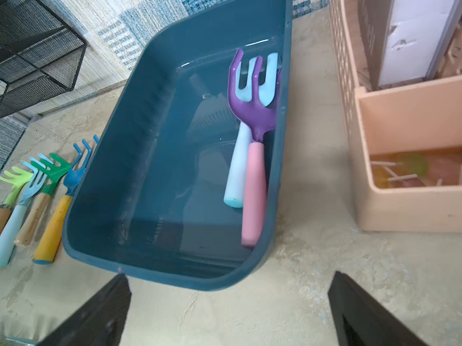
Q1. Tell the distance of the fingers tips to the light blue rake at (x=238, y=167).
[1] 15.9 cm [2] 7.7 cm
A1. [1] 15.9 cm

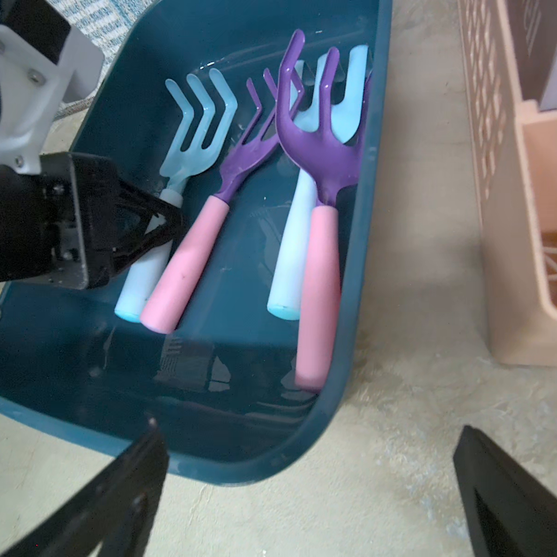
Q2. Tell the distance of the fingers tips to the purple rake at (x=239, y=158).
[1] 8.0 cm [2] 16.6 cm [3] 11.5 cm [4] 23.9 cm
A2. [4] 23.9 cm

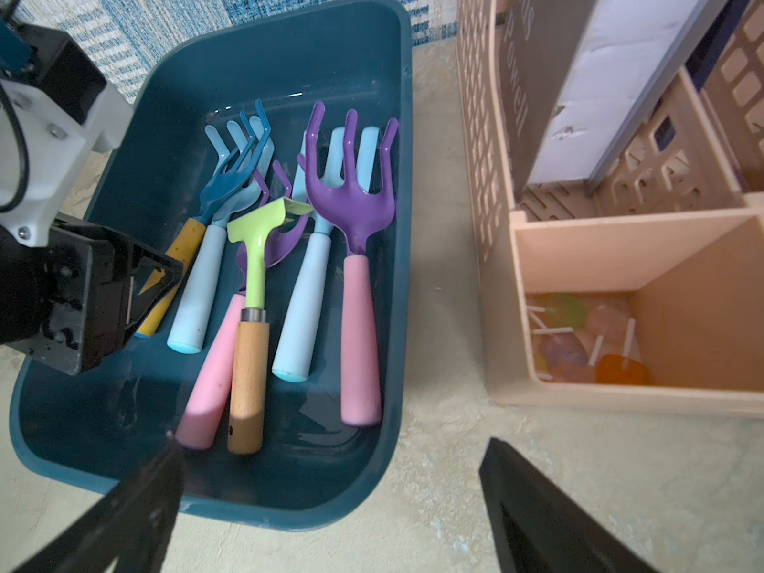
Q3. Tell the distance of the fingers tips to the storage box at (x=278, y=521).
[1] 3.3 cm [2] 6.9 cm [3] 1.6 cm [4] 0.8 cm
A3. [2] 6.9 cm

